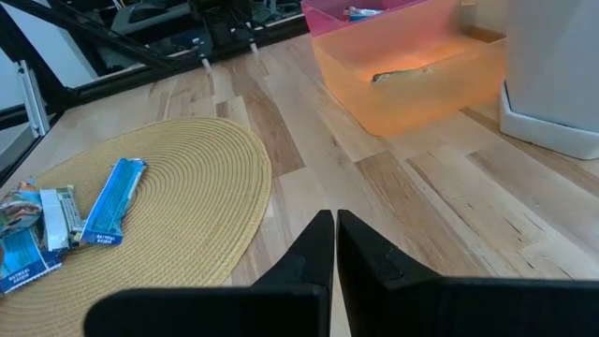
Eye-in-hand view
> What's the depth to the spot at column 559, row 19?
That's 0.207 meters.
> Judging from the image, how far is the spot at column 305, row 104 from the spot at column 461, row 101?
Somewhere around 0.190 meters.
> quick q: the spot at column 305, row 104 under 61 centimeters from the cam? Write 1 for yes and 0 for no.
1
